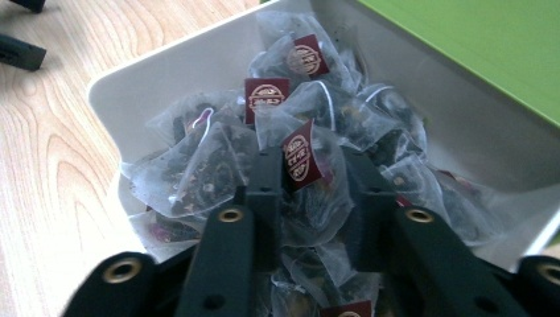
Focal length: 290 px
Question: Locate any tea bags with one point. Answer "not visible" if you can't see it.
Answer: (200, 164)

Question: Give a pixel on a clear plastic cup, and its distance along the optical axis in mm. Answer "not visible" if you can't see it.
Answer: not visible

Question: Give a pixel on the white tin, and its distance along the optical axis in mm. Answer "not visible" if you can't see it.
Answer: (120, 89), 114 millimetres

